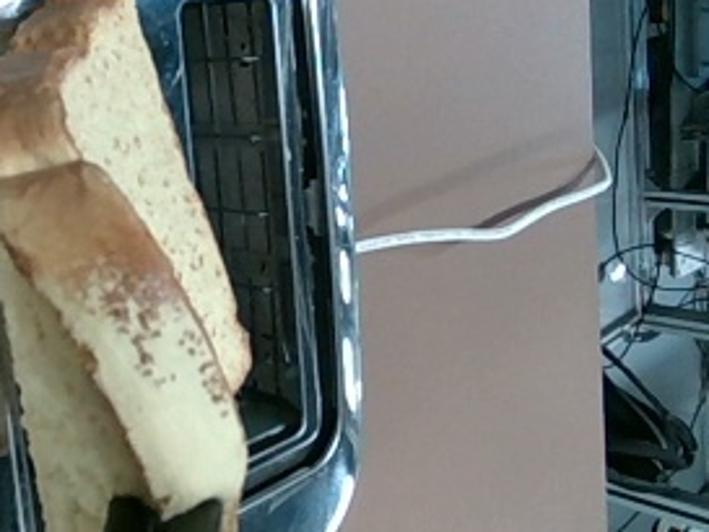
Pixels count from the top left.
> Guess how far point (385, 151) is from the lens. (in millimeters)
approx. 609 millimeters
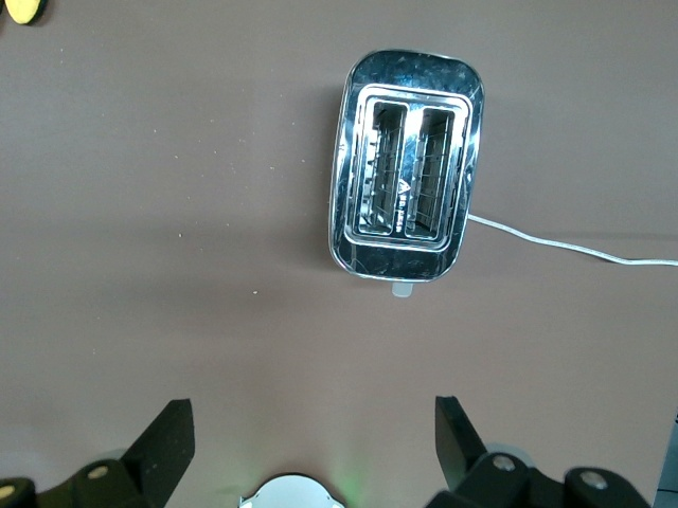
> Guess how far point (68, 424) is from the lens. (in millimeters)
approx. 680 millimeters
